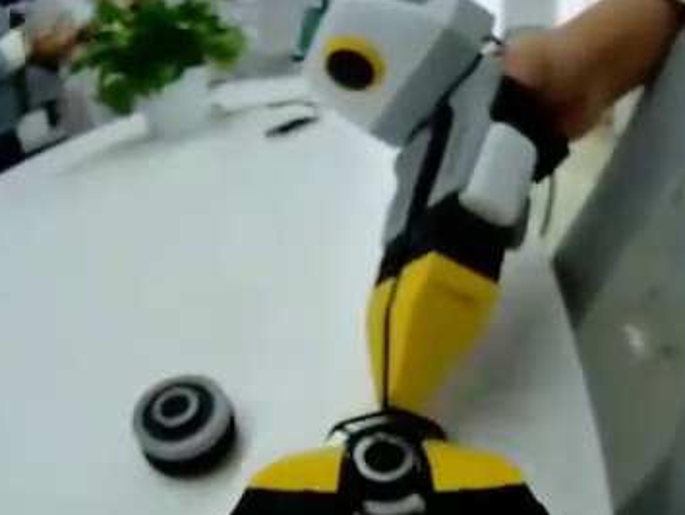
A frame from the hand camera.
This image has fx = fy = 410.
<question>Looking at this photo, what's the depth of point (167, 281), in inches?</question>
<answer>~10.4in.</answer>
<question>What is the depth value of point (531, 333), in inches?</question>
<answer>~7.5in.</answer>
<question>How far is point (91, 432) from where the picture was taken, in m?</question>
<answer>~0.152m.</answer>
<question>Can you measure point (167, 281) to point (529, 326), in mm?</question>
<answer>~228mm.</answer>
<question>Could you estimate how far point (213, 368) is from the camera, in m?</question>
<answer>~0.189m.</answer>
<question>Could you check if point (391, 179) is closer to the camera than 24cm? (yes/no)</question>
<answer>No.</answer>
